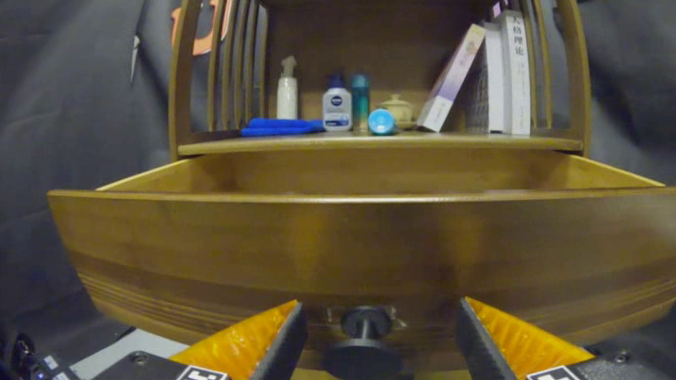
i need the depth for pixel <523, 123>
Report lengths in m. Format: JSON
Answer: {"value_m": 0.430}
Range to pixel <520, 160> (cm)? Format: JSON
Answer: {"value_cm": 38.1}
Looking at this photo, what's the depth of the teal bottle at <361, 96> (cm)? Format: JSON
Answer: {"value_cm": 61.9}
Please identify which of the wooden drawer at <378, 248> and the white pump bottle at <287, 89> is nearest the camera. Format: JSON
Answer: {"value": "wooden drawer"}
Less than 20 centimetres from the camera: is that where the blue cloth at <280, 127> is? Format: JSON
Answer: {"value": false}
